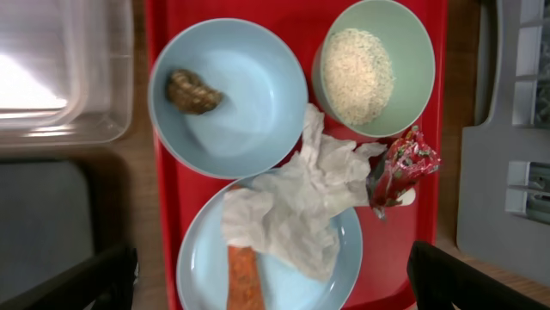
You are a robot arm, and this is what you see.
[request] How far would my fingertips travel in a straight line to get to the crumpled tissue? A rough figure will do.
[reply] 148 mm
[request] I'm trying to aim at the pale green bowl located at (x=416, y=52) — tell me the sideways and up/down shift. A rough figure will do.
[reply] 137 mm right, then 44 mm up
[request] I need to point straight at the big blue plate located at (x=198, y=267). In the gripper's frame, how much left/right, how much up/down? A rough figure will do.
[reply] 73 mm left, then 138 mm down
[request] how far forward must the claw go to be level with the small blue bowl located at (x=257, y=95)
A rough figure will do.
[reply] 187 mm
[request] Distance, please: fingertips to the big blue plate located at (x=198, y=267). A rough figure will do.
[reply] 197 mm
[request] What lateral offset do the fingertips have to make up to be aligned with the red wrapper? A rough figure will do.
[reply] 144 mm right
